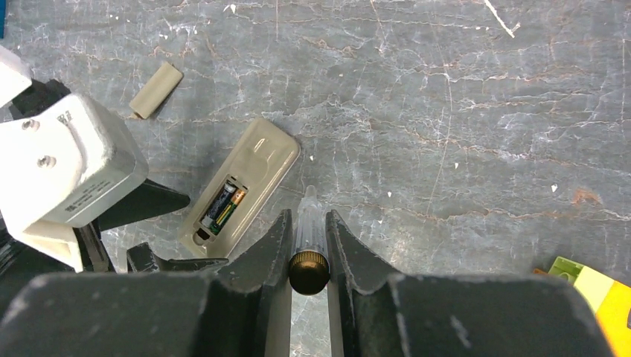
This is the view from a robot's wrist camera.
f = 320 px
Can you estimate how far the surface at (x=568, y=176) is from the surface at (x=178, y=227) in centimeters?
Answer:
32.8 cm
Work out how far the surface at (x=557, y=217) is from the surface at (x=82, y=47). (Unit: centimeters)
Answer:
46.0 cm
how far away is the surface at (x=557, y=217) from the camera in this shot
(Unit: centimeters)
Answer:
24.2 cm
whether the surface at (x=617, y=227) is farther from the viewer than the surface at (x=178, y=227)
Answer:
no
If I'm looking through this camera, how far away is the surface at (x=269, y=236) in centimeters?
Answer:
10.9 cm
Between the surface at (x=330, y=187) and the surface at (x=82, y=47), which is at greater depth?
Answer:
the surface at (x=82, y=47)
